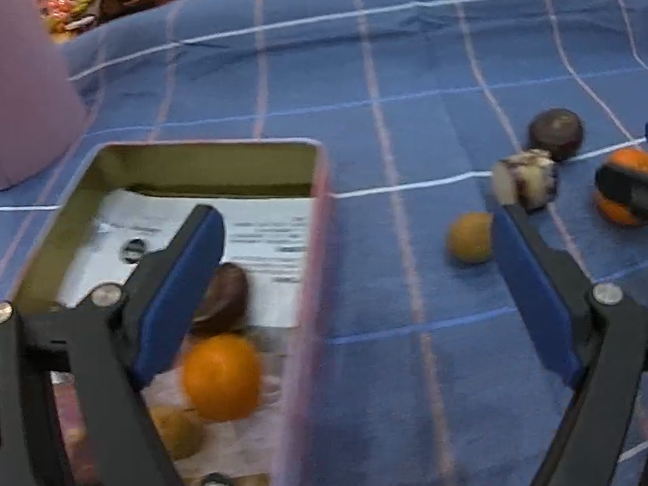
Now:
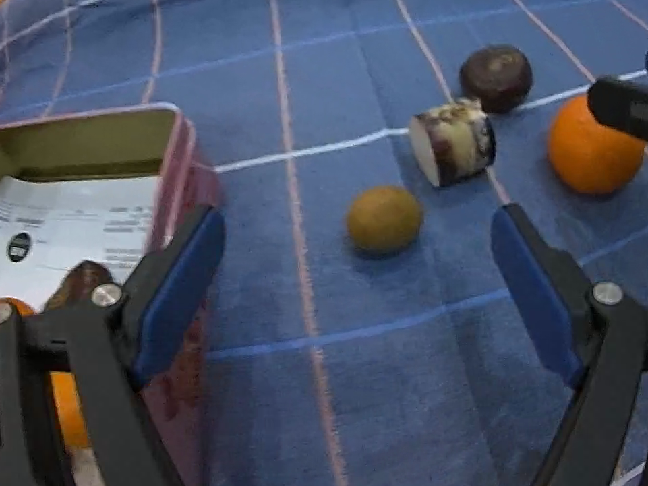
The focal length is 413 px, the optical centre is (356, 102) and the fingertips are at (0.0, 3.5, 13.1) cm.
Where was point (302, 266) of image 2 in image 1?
[411, 272]
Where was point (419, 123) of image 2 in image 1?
[502, 166]
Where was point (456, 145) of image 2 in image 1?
[531, 184]
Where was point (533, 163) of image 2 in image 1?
[584, 201]
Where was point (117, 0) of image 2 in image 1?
[222, 42]
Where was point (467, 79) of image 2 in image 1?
[534, 135]
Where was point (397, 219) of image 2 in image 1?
[486, 237]
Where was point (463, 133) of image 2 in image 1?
[536, 175]
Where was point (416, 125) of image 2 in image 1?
[500, 167]
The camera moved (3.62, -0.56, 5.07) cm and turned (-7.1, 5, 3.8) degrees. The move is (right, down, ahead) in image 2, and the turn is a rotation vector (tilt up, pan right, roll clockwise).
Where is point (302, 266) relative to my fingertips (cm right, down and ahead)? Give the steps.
Match in image 1: (411, 272)
Lens distortion: too large to triangulate
Depth ~ 15.3 cm
Right of the camera ~ -2.1 cm
Down from the camera ~ 6.5 cm
Offset = (right, down, depth) - fingertips = (-2.1, 6.5, 15.3) - (0.0, 3.5, 13.1) = (-2.1, 3.0, 2.2) cm
Would the fingertips close on that exact spot? no
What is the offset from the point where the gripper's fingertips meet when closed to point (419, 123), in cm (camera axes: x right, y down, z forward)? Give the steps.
Match in image 1: (502, 166)
Lens distortion: too large to triangulate
Depth ~ 16.7 cm
Right of the camera = (x - centre x) * depth / focal length = (419 - 356) * 16.7 / 413 = 2.5 cm
Down from the camera = (y - centre y) * depth / focal length = (123 - 102) * 16.7 / 413 = 0.8 cm
Offset = (right, down, depth) - fingertips = (2.5, 0.8, 16.7) - (0.0, 3.5, 13.1) = (2.5, -2.7, 3.6) cm
Would the fingertips close on that exact spot? no
